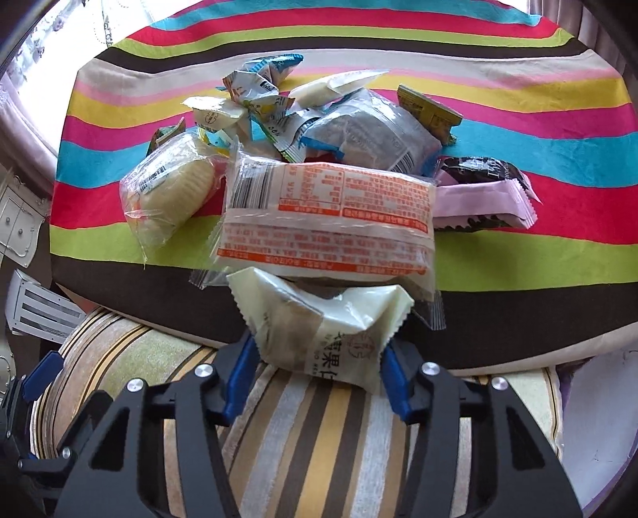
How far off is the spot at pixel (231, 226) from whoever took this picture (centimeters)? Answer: 10.6cm
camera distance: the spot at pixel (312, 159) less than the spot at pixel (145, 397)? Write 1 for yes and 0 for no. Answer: 0
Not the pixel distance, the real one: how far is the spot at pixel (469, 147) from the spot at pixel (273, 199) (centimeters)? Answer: 18.5cm
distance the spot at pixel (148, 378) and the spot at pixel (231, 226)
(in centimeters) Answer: 10.9cm
